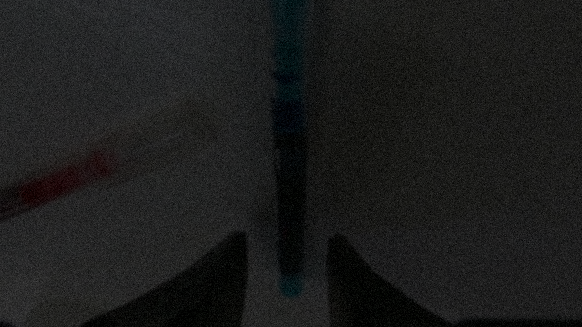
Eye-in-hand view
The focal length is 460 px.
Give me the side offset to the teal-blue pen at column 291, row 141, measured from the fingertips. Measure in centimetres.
For the teal-blue pen at column 291, row 141: 0.3 cm to the right.
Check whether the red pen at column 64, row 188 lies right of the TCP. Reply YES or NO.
NO
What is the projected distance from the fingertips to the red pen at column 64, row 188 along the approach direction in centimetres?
I'd say 0.7 cm.
